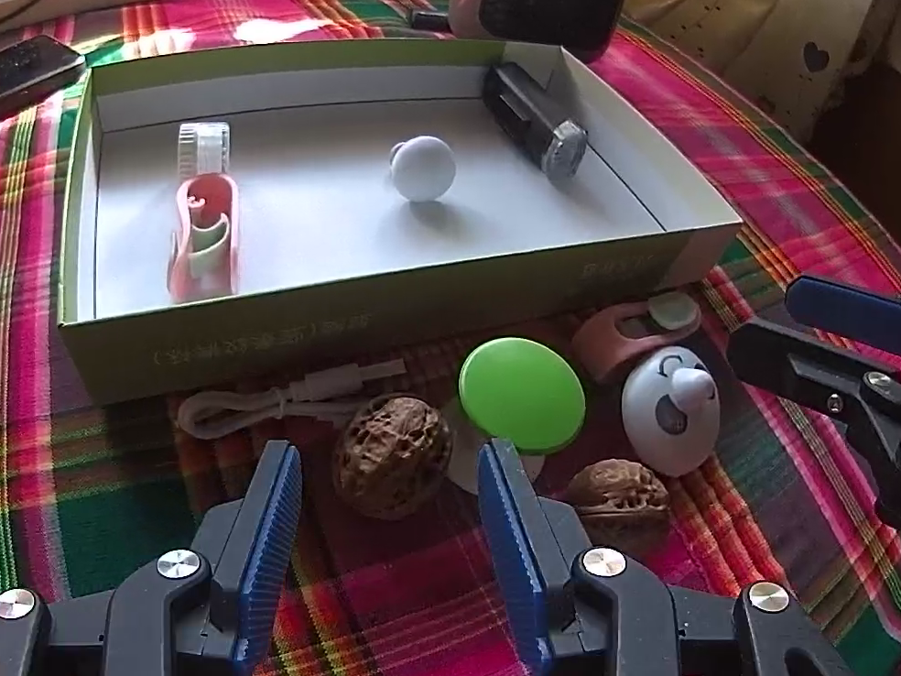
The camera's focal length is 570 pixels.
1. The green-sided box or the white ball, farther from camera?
The white ball is the farther one.
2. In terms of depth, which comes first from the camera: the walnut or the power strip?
The walnut is in front.
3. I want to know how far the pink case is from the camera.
It's roughly 17.3cm from the lens.
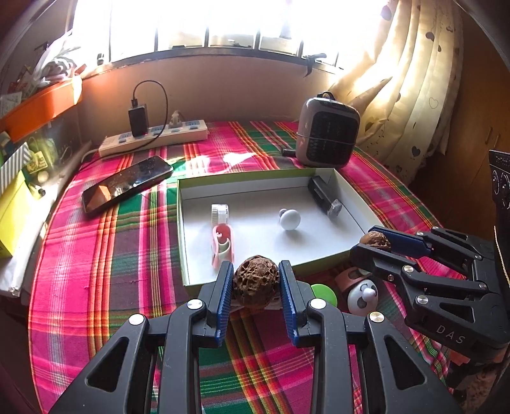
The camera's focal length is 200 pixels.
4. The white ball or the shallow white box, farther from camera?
The shallow white box is the farther one.
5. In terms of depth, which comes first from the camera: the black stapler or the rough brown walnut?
The rough brown walnut is in front.
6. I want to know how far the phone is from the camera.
It's roughly 25.6cm from the lens.
